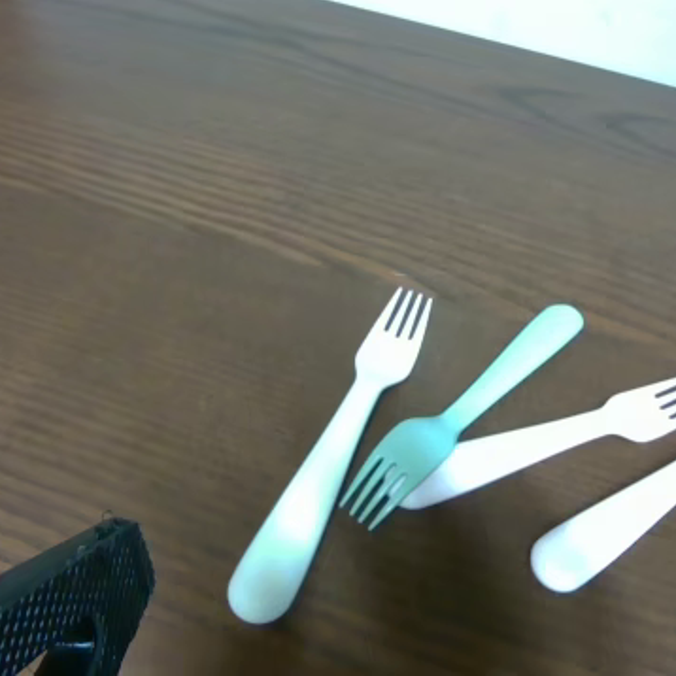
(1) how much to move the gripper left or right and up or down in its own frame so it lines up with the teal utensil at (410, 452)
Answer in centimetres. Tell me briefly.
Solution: It's 0.7 centimetres left and 7.8 centimetres down.
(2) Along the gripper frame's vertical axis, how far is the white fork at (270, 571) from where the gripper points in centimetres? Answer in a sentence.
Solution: In the wrist view, the vertical jog that puts the tool tip in line with the white fork at (270, 571) is 9.4 centimetres down.
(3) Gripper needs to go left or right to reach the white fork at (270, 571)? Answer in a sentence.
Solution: From the hand's current position, the white fork at (270, 571) is to the left.
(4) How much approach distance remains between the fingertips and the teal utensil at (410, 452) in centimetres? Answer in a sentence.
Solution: In the gripper's forward direction, the gap from the tips to the teal utensil at (410, 452) measures 13.0 centimetres.
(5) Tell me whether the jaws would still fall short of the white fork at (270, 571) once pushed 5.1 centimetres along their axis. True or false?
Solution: true
